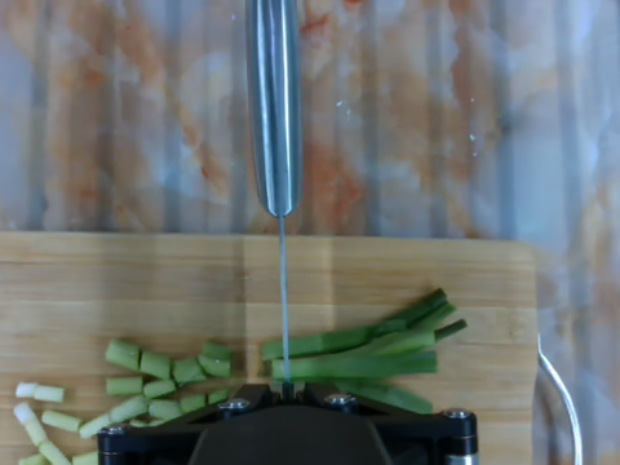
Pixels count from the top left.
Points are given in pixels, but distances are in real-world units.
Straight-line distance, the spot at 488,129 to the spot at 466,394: 158 millimeters.
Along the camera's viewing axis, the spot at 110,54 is 360 millimeters out.
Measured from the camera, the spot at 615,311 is 351 millimeters away.
